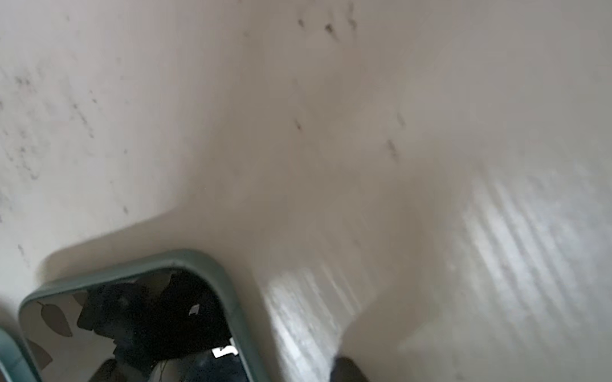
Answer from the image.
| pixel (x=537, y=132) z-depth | 86 mm |
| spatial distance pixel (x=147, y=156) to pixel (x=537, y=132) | 86 mm |
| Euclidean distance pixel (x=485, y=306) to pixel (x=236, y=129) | 67 mm |
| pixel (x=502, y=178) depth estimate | 89 mm |
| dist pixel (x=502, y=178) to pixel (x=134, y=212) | 88 mm |
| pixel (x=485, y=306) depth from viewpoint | 97 mm |
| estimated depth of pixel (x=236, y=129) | 91 mm |
